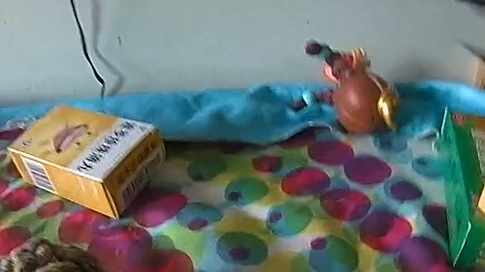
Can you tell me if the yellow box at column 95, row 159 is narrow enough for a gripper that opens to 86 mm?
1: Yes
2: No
1: Yes
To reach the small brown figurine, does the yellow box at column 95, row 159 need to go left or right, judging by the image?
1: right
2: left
1: right
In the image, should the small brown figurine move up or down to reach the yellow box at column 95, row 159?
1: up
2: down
2: down
